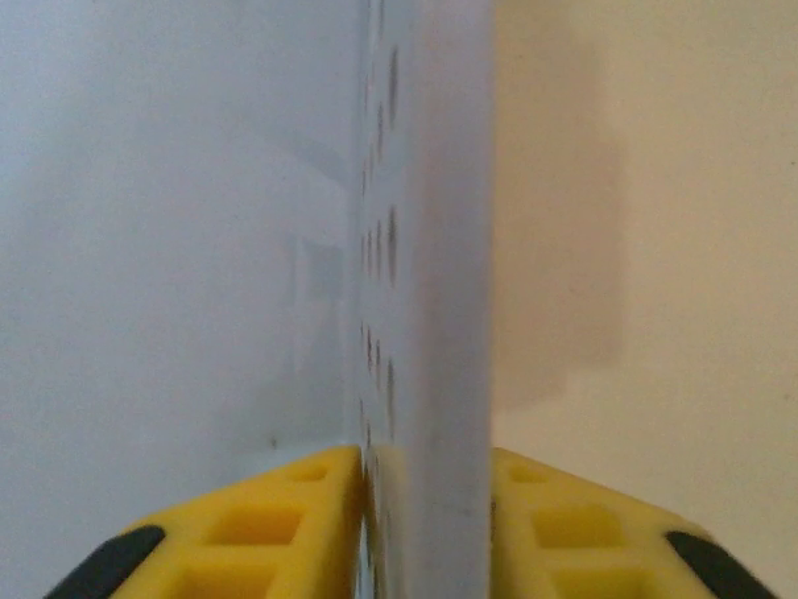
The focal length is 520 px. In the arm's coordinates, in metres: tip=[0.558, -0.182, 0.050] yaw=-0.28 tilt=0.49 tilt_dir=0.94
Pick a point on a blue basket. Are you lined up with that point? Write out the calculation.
Blue basket: pixel (429, 230)
Spot straight below the gripper: (422, 475)
Offset right in the picture ~ -0.006 m
Offset up in the picture ~ 0.040 m
Picture right, in the arm's axes = (cos(yaw), sin(yaw)) = (cos(-0.28), sin(-0.28)) = (0.961, -0.276)
Picture up, in the arm's axes = (-sin(yaw), cos(yaw)) = (0.276, 0.961)
Move = offset right * picture right + offset up * picture up = -0.006 * (0.961, -0.276) + 0.040 * (0.276, 0.961) = (0.005, 0.040) m
Target = tip + move = (0.558, -0.182) + (0.005, 0.040) = (0.563, -0.142) m
Length of the move = sqrt(0.005**2 + 0.040**2) = 0.040 m
Lined up (within 0.02 m)? 0.040 >= 0.02, so no
